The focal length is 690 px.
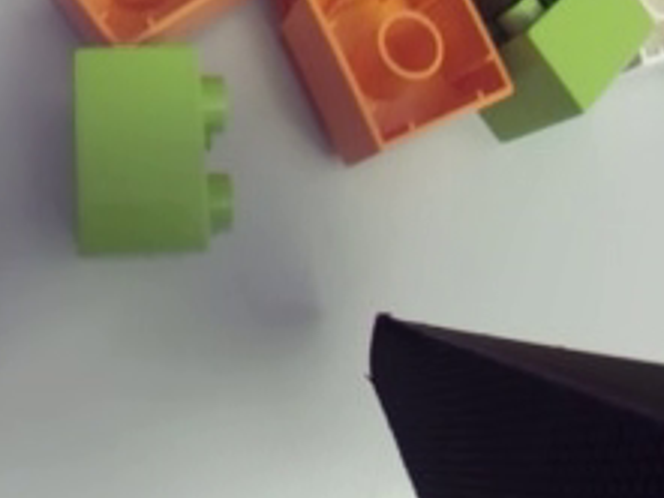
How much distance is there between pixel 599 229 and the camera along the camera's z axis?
0.157 m

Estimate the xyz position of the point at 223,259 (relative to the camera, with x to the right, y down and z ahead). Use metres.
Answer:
(-0.021, 0.002, 0.130)

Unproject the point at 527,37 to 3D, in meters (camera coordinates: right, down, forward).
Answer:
(0.037, -0.037, 0.118)

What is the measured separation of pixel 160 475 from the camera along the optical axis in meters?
0.125

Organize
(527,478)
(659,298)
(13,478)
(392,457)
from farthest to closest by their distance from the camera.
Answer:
1. (659,298)
2. (392,457)
3. (13,478)
4. (527,478)

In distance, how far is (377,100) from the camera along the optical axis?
4.98 inches

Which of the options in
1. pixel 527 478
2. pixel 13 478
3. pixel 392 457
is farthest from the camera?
pixel 392 457

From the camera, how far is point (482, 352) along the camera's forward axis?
0.082 metres

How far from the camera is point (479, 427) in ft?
0.268

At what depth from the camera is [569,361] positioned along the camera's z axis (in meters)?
0.074

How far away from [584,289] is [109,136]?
0.374 feet

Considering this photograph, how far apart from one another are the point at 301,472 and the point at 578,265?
78 mm

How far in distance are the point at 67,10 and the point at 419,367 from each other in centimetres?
9.1

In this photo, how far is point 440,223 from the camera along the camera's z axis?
0.473ft

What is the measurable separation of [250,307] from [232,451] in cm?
2.9

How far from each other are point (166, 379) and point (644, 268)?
0.386 feet

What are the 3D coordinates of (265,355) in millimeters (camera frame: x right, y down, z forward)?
(-12, 21, 132)

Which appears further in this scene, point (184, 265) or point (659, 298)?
point (659, 298)

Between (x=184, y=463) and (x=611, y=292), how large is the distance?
0.345ft

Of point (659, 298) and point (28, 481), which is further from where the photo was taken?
point (659, 298)

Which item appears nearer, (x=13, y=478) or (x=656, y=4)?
(x=13, y=478)

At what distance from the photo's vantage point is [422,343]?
0.095m

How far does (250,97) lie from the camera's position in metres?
0.133
